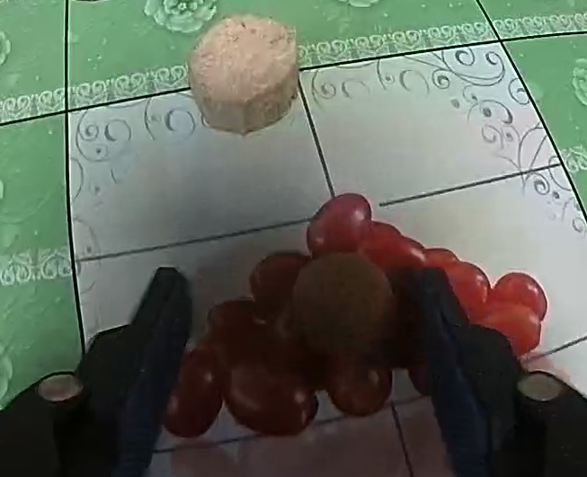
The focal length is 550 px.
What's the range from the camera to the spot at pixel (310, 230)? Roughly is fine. 5 inches
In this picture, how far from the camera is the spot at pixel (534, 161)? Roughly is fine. 6 inches
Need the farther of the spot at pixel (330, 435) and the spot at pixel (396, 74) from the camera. the spot at pixel (396, 74)
